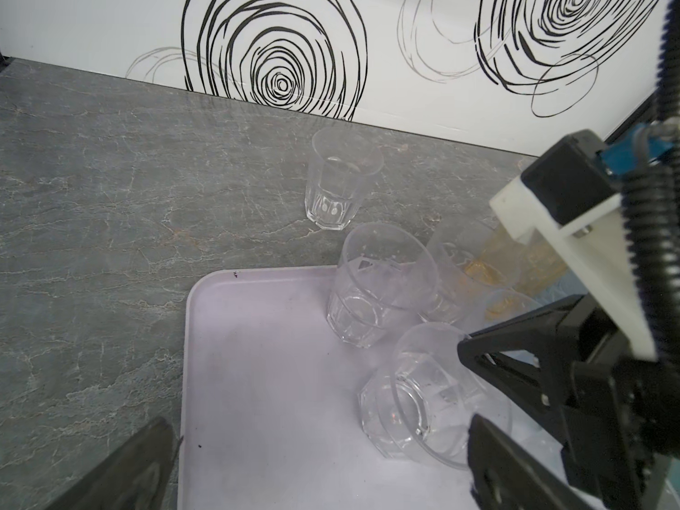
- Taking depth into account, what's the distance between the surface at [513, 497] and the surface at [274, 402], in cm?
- 20.7 cm
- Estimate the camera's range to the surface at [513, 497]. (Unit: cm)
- 7.5 cm
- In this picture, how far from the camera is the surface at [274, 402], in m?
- 0.248 m
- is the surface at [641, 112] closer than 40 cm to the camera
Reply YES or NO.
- NO
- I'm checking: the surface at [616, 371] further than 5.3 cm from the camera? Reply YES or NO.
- YES
